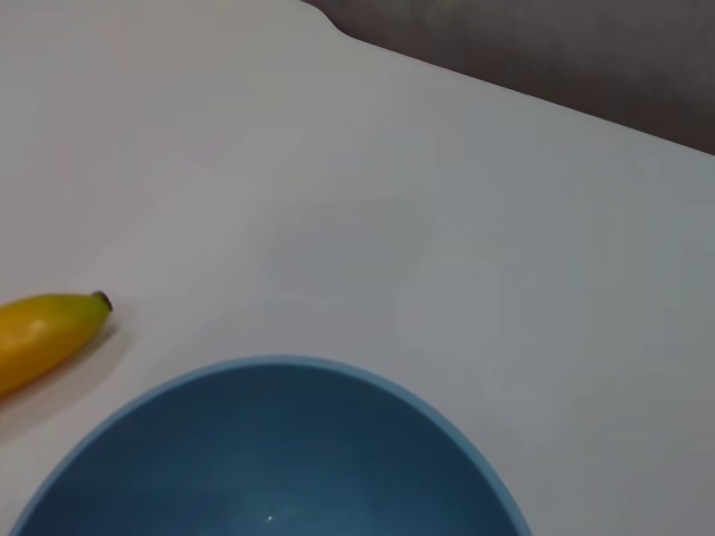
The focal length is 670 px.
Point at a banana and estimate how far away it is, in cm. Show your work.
Pixel: (46, 328)
Edges: (26, 298), (62, 361)
Apparent span = sqrt((62 - 26)^2 + (361 - 298)^2) = 73 px
True span: about 3.5 cm
Distance from the camera = focal length * true span / apparent span = 670 * 3.5 / 73 = 32.1 cm
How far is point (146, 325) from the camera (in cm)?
35.9
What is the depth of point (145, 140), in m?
0.461
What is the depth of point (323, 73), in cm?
51.7
